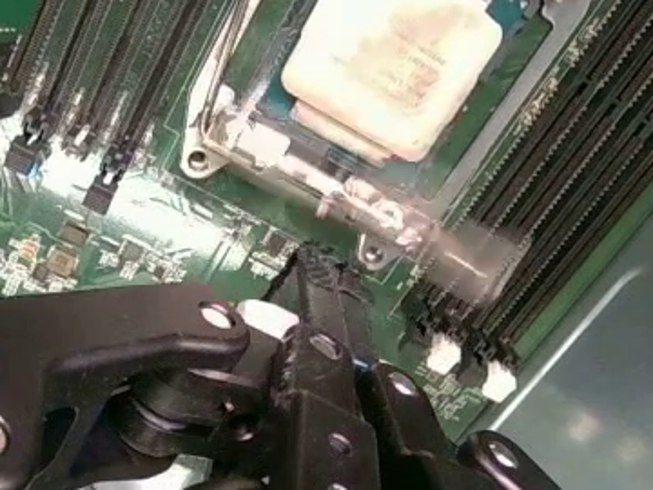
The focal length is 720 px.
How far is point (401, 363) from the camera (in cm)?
22.5
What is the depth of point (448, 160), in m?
0.188
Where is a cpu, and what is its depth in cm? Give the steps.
Position in the image: (396, 40)
Edges: (318, 1), (466, 95)
Span in the image = √((466 − 318)² + (95 − 1)²) = 175 px
Physical span ≈ 4.2 cm
Depth = focal length × physical span ÷ span in the image = 720 × 4.2 ÷ 175 = 17.3 cm
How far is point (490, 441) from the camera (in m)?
0.122
